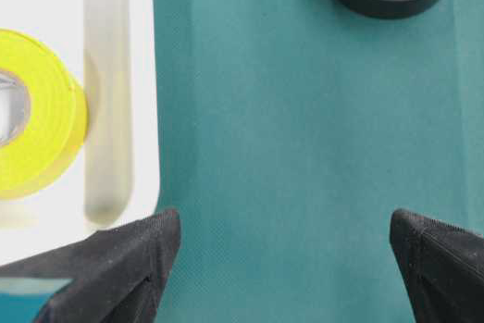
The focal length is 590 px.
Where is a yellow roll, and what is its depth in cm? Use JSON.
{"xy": [19, 167], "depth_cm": 25.3}
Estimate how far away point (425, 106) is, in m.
0.28
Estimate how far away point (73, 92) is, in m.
0.26
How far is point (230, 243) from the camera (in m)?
0.27
